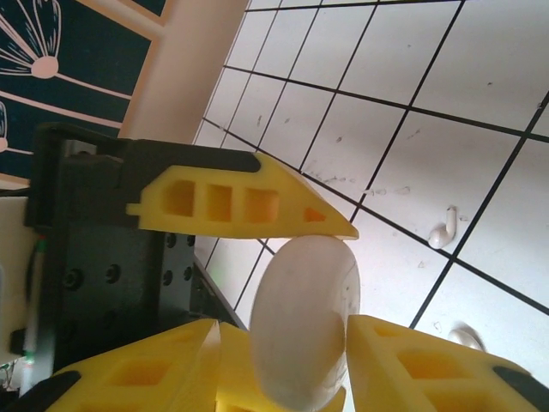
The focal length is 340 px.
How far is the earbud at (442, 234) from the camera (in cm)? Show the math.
Physical span ~ 3.0 cm
Endpoints: (433, 247), (457, 215)
Apparent span = sqrt((457 - 433)**2 + (247 - 215)**2) = 40 px
Depth = focal length * physical span / apparent span = 340 * 3.0 / 40 = 25.5 cm
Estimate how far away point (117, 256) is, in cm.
11.7
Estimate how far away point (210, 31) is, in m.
0.639
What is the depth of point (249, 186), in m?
0.098
